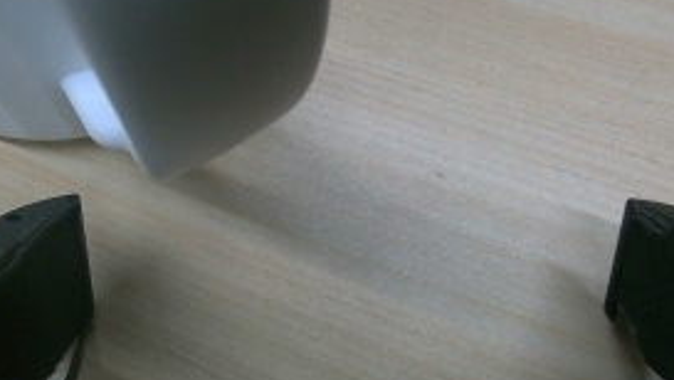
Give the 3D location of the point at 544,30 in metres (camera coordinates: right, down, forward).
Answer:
(0.050, -0.038, 0.132)

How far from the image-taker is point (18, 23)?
7.4 centimetres

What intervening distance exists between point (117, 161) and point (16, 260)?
0.163 ft

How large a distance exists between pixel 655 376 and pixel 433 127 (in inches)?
2.41

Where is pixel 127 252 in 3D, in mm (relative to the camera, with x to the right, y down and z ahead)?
(-41, 12, 101)

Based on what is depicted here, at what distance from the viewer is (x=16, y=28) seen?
2.93 inches

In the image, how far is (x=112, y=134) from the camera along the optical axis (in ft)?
0.27

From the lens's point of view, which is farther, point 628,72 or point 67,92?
point 628,72

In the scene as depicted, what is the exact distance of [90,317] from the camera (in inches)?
3.67

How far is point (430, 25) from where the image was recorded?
131mm

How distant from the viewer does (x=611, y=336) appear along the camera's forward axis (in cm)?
10.1

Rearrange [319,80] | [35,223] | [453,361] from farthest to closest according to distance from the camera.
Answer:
[319,80] > [453,361] > [35,223]

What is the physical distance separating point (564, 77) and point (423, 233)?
0.05 metres

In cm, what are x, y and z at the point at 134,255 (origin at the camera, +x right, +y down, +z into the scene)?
(-3.9, 1.3, 10.1)

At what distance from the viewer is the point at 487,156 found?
11.5cm

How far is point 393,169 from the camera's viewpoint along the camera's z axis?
0.370 ft

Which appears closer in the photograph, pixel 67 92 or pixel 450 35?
pixel 67 92

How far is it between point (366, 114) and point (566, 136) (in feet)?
0.14

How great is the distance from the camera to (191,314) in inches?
3.82

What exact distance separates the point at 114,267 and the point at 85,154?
0.088ft

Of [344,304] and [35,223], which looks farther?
[344,304]

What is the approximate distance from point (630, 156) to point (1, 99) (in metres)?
0.12

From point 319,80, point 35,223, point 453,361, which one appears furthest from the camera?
point 319,80
